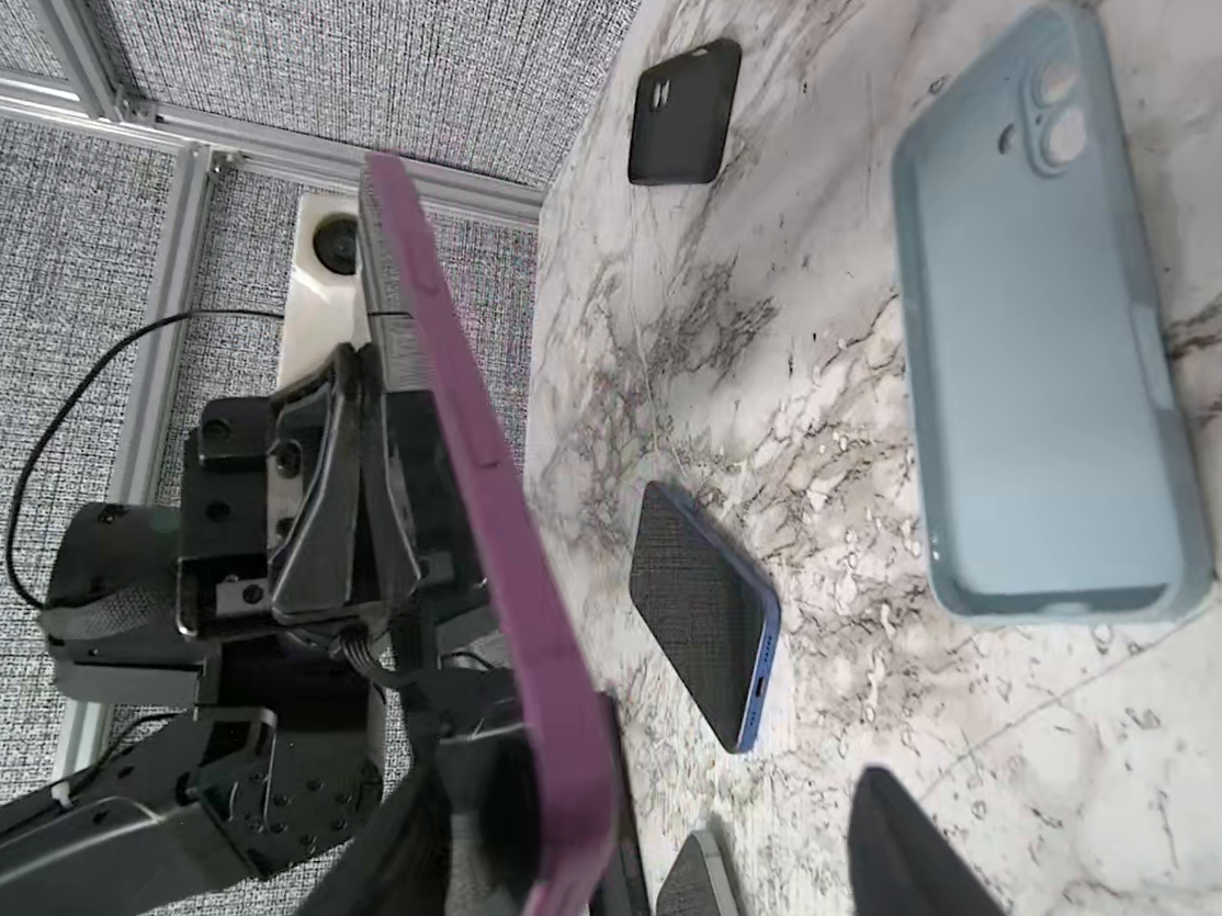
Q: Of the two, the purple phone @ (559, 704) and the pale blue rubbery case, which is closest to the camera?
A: The purple phone
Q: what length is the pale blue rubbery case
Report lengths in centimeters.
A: 15.5 cm
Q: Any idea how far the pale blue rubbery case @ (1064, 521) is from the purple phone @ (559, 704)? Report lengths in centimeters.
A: 15.8 cm
